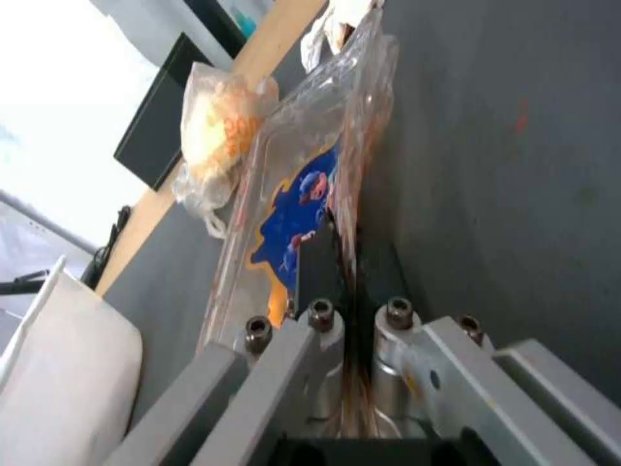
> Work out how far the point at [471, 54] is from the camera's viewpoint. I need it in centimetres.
approx. 15.2cm
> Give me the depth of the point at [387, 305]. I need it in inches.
approx. 3.7in
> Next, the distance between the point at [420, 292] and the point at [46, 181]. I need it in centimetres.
approx. 99.6cm
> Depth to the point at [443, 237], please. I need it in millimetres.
approx. 126mm
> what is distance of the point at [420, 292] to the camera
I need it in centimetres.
approx. 12.3cm
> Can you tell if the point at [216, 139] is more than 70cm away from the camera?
no
